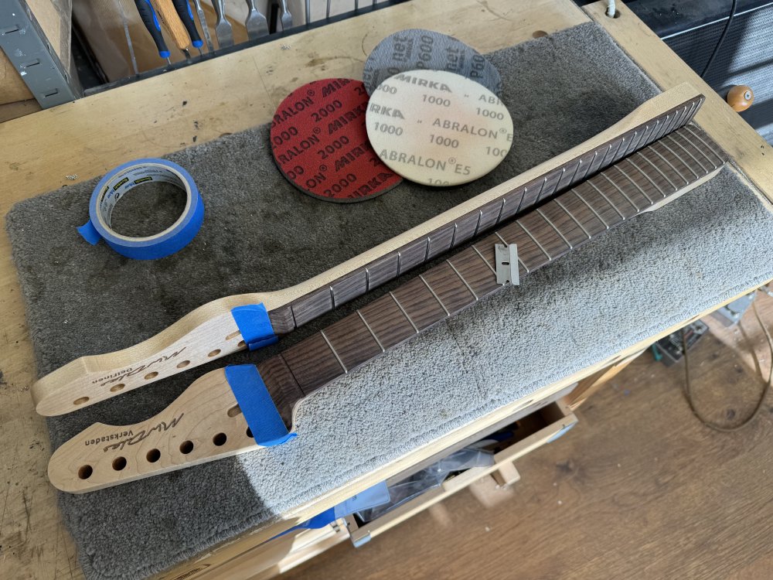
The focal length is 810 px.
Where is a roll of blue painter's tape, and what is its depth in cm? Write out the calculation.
Location: (126, 185)
Opposite edges: (78, 228), (203, 203)
Size in the image = √((203 - 78)² + (228 - 203)²) = 127 px
True size ≈ 11.8 cm
Distance = focal length × true size / size in the image = 810 × 11.8 / 127 = 75.3 cm
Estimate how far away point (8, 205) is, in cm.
78.9
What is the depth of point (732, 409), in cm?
120.6
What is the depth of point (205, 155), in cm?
81.0
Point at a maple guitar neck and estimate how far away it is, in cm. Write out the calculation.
Location: (383, 320)
Opposite edges: (58, 487), (716, 148)
Size in the image = √((716 - 58)² + (487 - 148)²) = 740 px
True size ≈ 64.4 cm
Distance = focal length × true size / size in the image = 810 × 64.4 / 740 = 70.5 cm
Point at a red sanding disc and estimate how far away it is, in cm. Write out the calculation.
Location: (329, 142)
Opposite edges: (297, 90), (362, 199)
Size in the image = √((362 - 297)² + (199 - 90)²) = 127 px
True size ≈ 12.7 cm
Distance = focal length × true size / size in the image = 810 × 12.7 / 127 = 81.0 cm
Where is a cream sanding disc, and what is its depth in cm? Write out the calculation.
Location: (438, 127)
Opposite edges: (367, 112), (511, 143)
Size in the image = √((511 - 367)² + (143 - 112)²) = 147 px
True size ≈ 14.6 cm
Distance = focal length × true size / size in the image = 810 × 14.6 / 147 = 80.4 cm
